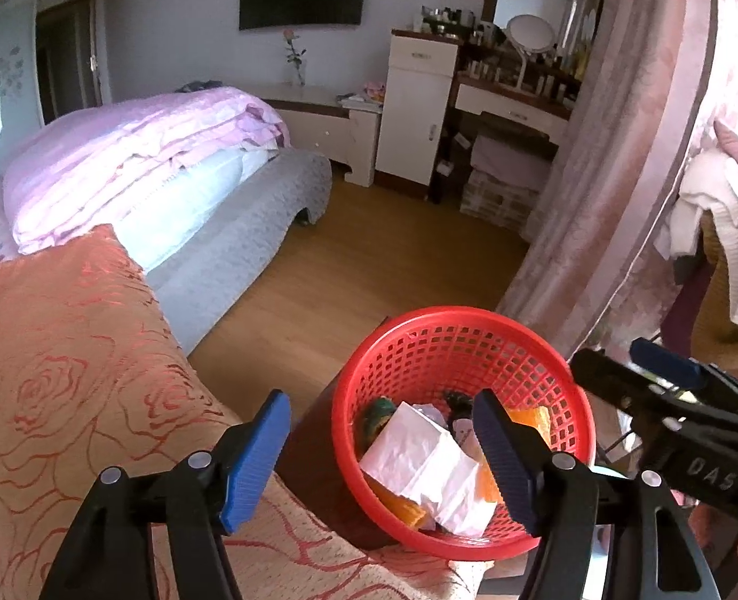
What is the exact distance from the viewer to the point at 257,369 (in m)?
0.84

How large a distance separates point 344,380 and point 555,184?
1116 mm

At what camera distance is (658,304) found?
0.63 meters

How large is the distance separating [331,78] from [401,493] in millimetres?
2042

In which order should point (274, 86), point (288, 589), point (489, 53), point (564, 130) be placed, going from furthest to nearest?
point (274, 86), point (489, 53), point (564, 130), point (288, 589)

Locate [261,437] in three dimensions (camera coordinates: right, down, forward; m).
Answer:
(-0.032, 0.040, 0.086)

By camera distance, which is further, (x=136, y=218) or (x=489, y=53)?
(x=489, y=53)

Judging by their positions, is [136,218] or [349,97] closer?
[136,218]

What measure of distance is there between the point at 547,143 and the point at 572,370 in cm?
143.4

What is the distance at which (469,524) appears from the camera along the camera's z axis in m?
0.21

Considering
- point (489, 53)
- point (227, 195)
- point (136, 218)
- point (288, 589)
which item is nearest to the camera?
point (288, 589)

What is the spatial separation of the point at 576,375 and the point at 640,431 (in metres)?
0.05

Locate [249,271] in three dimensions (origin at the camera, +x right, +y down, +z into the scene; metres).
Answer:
(-0.372, -0.092, 0.978)

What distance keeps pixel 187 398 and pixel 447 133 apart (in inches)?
59.72

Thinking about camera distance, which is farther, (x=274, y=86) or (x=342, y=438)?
(x=274, y=86)

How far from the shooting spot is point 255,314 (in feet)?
3.15

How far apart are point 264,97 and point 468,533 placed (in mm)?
1971

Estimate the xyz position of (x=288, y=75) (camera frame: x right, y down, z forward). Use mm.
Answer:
(-525, -1455, 1725)

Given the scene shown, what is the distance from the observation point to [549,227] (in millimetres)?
674

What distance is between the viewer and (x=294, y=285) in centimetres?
106.3

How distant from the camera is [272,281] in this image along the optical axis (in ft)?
3.48

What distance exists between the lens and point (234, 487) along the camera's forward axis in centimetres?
6.5

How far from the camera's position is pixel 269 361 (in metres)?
0.86
